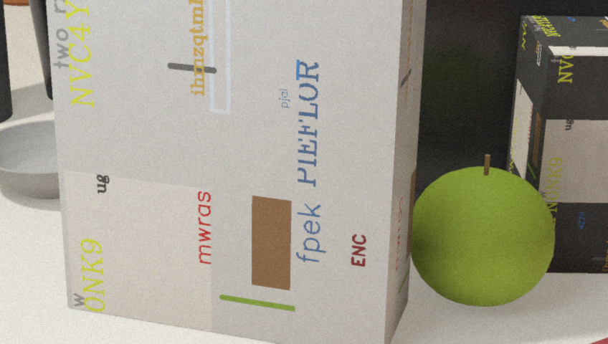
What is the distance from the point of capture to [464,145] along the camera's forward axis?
0.657 metres

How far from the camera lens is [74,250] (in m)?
0.539

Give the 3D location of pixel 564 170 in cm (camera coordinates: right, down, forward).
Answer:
(13.4, -0.1, 57.5)

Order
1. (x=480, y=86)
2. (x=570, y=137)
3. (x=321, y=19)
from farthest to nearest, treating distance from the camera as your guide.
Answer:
(x=480, y=86) > (x=570, y=137) > (x=321, y=19)

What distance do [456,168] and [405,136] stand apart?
6.82 inches

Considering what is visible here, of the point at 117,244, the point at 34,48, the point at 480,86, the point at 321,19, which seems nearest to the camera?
the point at 321,19

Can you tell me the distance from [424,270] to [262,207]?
9.6 cm

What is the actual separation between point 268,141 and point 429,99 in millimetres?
184

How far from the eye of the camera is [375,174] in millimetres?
480

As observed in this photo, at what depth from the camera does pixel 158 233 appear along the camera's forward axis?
0.522 m

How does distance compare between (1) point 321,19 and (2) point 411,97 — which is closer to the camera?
(1) point 321,19

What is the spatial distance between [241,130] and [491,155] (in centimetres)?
21.8

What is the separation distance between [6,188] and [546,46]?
0.325m

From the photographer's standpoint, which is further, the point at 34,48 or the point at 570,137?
the point at 34,48

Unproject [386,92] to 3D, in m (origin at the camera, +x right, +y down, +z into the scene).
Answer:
(0.034, -0.033, 0.465)

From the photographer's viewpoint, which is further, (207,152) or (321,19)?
(207,152)

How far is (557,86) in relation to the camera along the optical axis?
55.8cm

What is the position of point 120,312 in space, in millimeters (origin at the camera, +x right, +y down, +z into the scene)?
(-90, 69, 545)

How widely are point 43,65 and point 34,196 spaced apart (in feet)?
0.648

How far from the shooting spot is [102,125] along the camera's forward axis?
1.671 ft

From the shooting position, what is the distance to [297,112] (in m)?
0.480

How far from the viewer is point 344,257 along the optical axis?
0.499 meters

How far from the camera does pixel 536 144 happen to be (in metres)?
0.576
